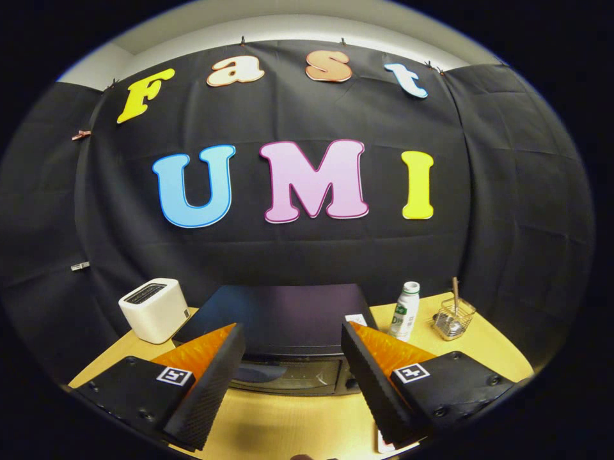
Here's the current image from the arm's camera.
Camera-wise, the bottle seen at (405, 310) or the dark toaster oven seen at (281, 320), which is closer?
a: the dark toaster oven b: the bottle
a: the dark toaster oven
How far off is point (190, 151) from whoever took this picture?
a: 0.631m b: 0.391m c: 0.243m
a: 0.631m
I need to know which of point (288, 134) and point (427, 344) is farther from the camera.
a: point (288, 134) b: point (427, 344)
a: point (288, 134)
